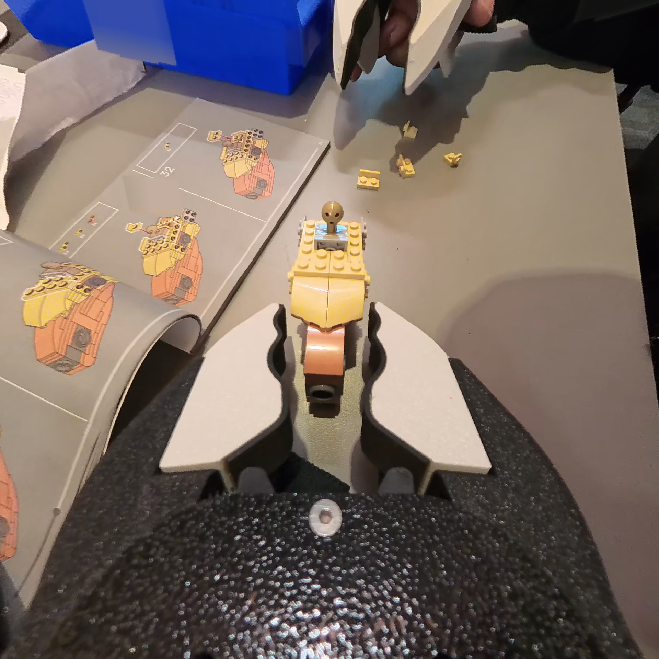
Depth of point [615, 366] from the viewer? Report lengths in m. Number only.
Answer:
0.163
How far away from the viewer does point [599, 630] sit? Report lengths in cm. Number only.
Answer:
4.1
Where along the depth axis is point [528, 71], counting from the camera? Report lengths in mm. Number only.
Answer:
268
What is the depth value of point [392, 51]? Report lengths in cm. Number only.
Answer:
23.1
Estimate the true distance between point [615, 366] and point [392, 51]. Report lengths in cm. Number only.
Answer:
28.7
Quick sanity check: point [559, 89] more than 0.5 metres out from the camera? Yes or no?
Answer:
No
